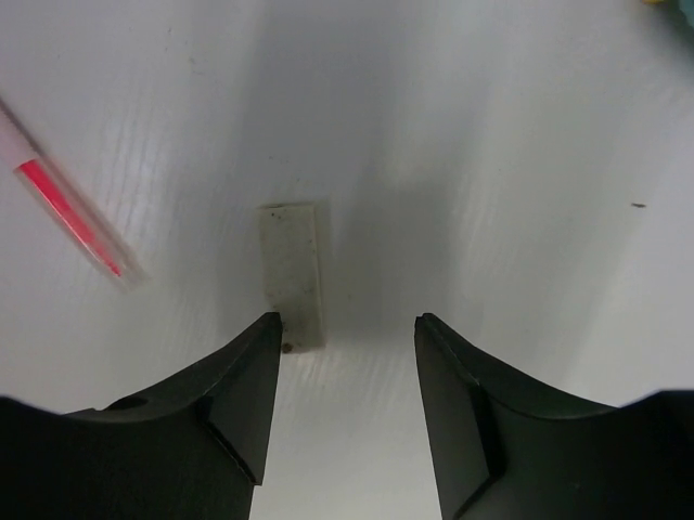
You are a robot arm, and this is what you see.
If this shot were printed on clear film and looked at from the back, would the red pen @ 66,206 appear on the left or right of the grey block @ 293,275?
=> right
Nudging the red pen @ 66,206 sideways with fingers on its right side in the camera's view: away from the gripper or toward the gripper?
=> away from the gripper
